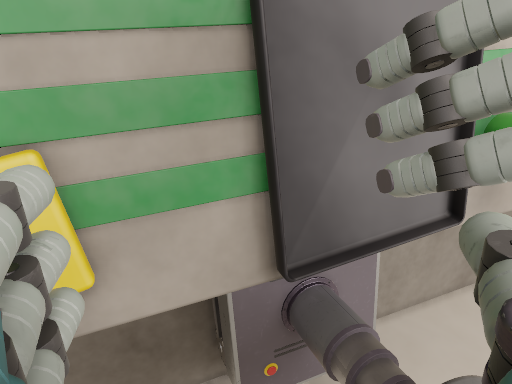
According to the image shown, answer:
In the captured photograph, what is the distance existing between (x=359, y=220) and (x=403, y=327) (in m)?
1.457

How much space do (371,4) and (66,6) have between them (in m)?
0.291

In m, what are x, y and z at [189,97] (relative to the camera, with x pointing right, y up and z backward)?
(-0.062, 0.089, -0.351)

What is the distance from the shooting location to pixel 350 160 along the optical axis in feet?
1.449

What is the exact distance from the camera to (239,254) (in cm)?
43.0

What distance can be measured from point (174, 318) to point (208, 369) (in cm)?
29.8

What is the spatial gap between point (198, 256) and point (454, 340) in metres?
1.613

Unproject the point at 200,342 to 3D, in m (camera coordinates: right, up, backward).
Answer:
(-0.211, -0.571, -1.416)

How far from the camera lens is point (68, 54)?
0.306 meters

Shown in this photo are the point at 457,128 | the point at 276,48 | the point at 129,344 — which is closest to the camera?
the point at 276,48

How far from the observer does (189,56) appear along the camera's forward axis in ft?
1.123

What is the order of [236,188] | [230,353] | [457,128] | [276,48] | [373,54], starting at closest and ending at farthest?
[373,54]
[276,48]
[236,188]
[457,128]
[230,353]

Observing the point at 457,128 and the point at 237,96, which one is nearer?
the point at 237,96

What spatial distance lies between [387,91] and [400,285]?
5.001 ft

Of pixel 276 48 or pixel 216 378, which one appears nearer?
pixel 276 48

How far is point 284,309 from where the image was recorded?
1.140 meters

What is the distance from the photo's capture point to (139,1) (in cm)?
31.1

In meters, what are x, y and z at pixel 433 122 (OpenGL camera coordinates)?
(0.099, 0.039, -0.208)

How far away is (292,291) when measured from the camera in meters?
1.133

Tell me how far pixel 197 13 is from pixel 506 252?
298 mm

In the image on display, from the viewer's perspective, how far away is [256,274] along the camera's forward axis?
1.468 ft

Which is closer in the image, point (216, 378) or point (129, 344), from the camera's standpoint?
point (129, 344)

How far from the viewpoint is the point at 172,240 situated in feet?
1.288
